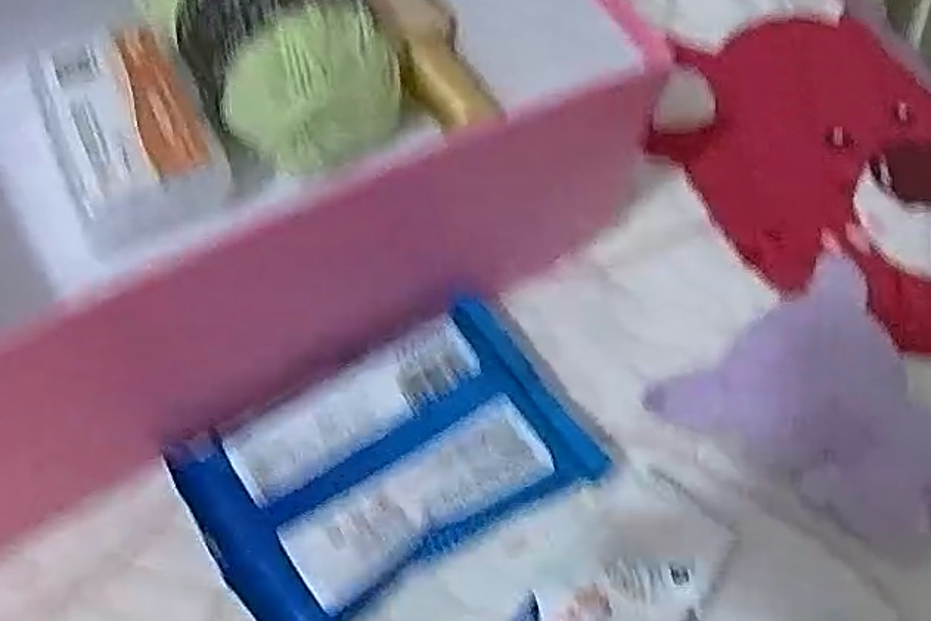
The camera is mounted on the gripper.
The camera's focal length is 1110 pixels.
If y counts upward from the bottom of the image, does min(y of the blue package, y of the green yarn ball) equal the y of the blue package?
=> yes
If a sideways scanning beam hits the purple plush after the blue package, is it travelling toward the left or right?
=> right
Suppose the robot picks up the green yarn ball, then the purple plush. Which way does its hand move between the picks, right or left?
=> right
Moving sideways, through which edge could the green yarn ball leave the frame after the shorter trip: right or left?
=> left
